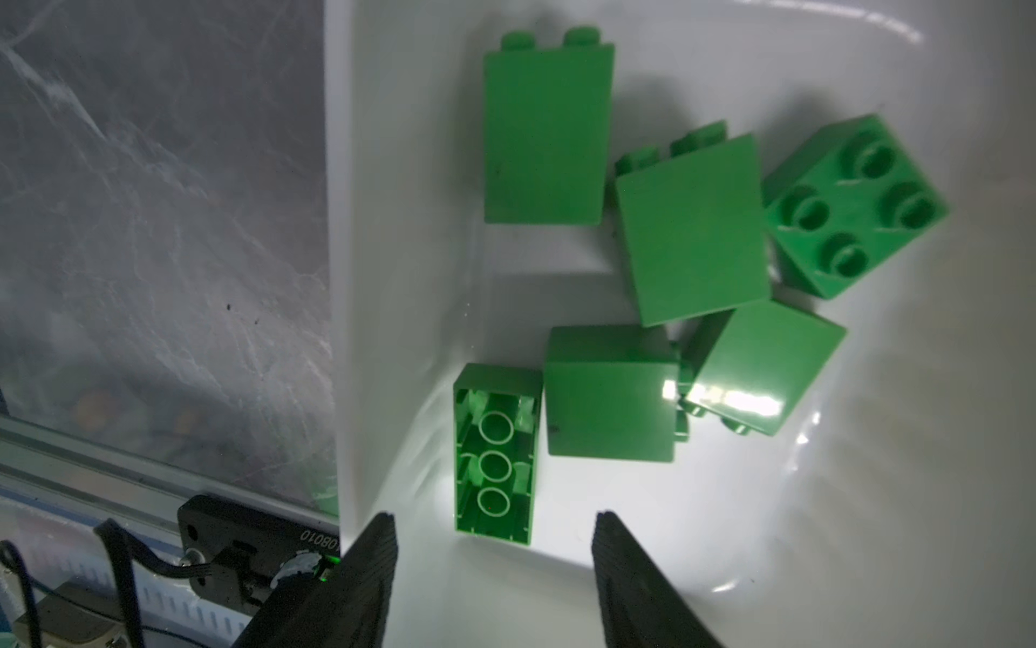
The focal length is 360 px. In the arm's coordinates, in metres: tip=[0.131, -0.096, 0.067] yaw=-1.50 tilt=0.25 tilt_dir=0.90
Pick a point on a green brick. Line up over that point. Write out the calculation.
Green brick: pixel (850, 201)
Spot straight below the gripper: (518, 442)
Error right in the image ~ 0.084 m
Error up in the image ~ 0.078 m
Image right, in the arm's axes = (cos(yaw), sin(yaw)) = (cos(-1.50), sin(-1.50)) = (0.071, -0.997)
Image up, in the arm's axes = (-sin(yaw), cos(yaw)) = (0.997, 0.071)
Move = error right * image right + error up * image up = 0.084 * (0.071, -0.997) + 0.078 * (0.997, 0.071) = (0.084, -0.078) m
New position = tip + move = (0.131, -0.096) + (0.084, -0.078) = (0.215, -0.174) m
Length of the move = sqrt(0.084**2 + (-0.078)**2) = 0.115 m
Lined up already (within 0.02 m)? 0.115 >= 0.02, so no
